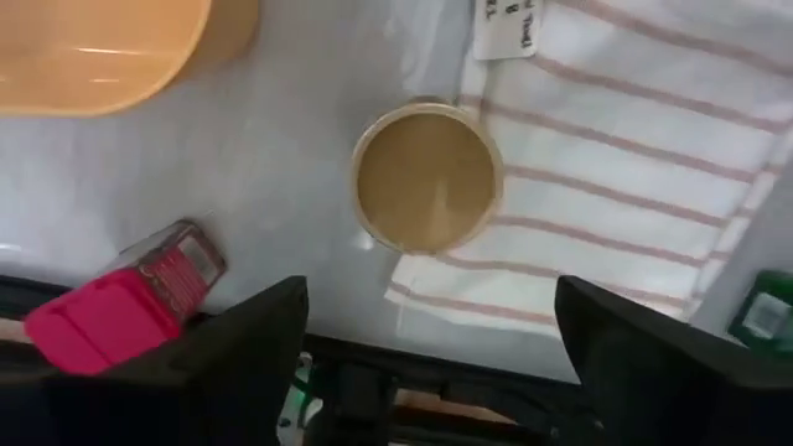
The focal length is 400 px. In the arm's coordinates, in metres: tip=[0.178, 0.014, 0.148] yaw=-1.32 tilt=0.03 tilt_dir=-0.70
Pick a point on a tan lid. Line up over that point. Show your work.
Tan lid: pixel (428, 160)
Spot straight below the gripper: (421, 230)
Gap right in the picture ~ 0.002 m
Gap up in the picture ~ 0.028 m
Picture right, in the arm's axes = (cos(yaw), sin(yaw)) = (cos(-1.32), sin(-1.32)) = (0.248, -0.969)
Picture up, in the arm's axes = (-sin(yaw), cos(yaw)) = (0.969, 0.248)
Move = gap right * picture right + gap up * picture up = 0.002 * (0.248, -0.969) + 0.028 * (0.969, 0.248) = (0.028, 0.005) m
Target = tip + move = (0.178, 0.014) + (0.028, 0.005) = (0.206, 0.019) m
Length of the move = sqrt(0.028**2 + 0.005**2) = 0.028 m
Lined up to begin with (within 0.02 m)? 0.028 >= 0.02, so no
